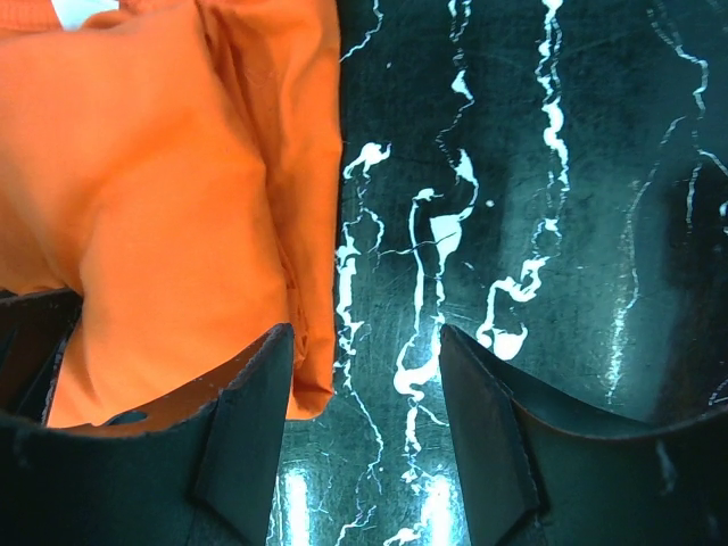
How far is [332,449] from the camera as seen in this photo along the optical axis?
242 millimetres

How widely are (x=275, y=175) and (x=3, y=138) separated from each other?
107 mm

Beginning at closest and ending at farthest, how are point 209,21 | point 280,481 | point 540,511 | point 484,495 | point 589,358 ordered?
1. point 540,511
2. point 484,495
3. point 209,21
4. point 589,358
5. point 280,481

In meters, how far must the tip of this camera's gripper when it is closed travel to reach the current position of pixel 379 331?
0.071

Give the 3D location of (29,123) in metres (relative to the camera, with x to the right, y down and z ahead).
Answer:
(-0.134, -0.061, 0.174)

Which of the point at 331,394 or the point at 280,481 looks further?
the point at 280,481

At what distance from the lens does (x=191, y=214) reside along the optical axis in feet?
0.590

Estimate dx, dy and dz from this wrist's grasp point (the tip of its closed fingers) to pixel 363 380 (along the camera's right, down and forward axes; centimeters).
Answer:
(-0.1, 3.3, 7.9)

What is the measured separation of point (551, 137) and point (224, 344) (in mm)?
163

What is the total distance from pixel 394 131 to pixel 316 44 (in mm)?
46

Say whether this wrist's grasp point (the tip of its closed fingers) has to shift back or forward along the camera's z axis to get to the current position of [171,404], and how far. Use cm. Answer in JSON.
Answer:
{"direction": "back", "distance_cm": 6.6}

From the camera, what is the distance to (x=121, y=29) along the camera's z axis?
6.51 inches

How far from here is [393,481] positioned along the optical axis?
0.799 ft

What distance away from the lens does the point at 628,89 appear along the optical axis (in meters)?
0.177

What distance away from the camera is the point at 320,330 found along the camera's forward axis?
213 mm

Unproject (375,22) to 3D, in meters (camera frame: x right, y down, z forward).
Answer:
(0.003, -0.105, 0.181)

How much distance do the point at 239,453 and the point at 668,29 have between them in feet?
0.685

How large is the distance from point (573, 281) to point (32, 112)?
23.6cm

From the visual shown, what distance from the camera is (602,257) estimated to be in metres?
0.196

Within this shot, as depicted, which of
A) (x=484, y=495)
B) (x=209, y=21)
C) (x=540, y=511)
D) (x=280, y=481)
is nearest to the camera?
(x=540, y=511)

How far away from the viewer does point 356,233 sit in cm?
20.7

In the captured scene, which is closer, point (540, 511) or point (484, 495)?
point (540, 511)

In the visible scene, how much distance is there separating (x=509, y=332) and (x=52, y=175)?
209mm

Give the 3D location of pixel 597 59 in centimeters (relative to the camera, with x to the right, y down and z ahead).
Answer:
(9.1, -8.7, 17.5)

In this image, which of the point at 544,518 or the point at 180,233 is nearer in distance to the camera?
the point at 544,518

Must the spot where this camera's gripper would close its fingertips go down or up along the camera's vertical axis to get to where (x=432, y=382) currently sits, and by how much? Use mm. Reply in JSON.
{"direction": "down", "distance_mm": 33}

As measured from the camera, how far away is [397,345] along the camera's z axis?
0.722 feet
